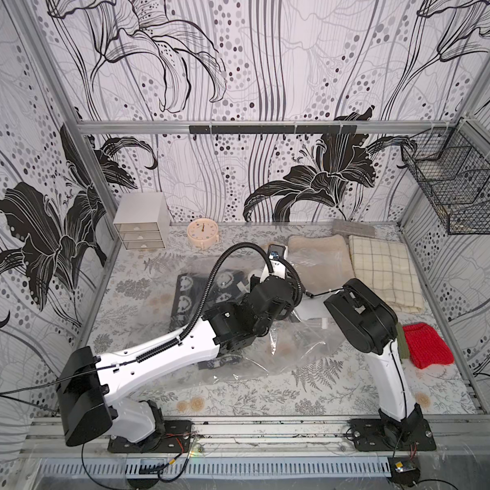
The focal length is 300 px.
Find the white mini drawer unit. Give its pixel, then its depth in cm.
(141, 219), 108.7 cm
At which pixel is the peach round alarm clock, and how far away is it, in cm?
(201, 232), 117.0 cm
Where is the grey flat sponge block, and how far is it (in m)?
(344, 227), 1.179 m
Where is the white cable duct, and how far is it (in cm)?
(317, 467), 71.1 cm
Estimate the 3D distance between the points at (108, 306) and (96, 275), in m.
0.177
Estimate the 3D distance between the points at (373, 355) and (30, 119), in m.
0.976
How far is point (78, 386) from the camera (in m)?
0.455
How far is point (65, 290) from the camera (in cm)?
91.4
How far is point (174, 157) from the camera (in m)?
1.040
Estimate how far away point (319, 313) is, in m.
0.690
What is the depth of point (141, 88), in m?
0.859
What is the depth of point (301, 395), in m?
0.818
